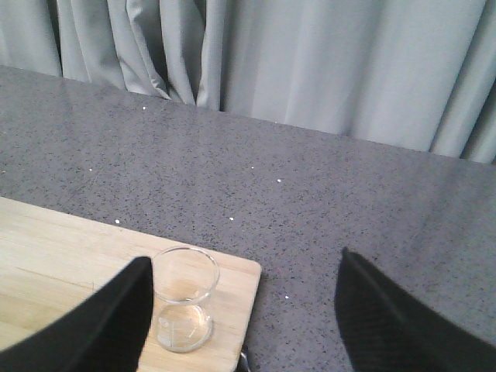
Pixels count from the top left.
Relative to my gripper, is the cutting board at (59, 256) on the left or the right?
1: left
2: right

1

Along the line the hand is pointing, how far ahead of the fingertips does the cutting board lie?
1: 140.1 cm
2: 18.9 cm
3: 71.9 cm
4: 36.9 cm

2

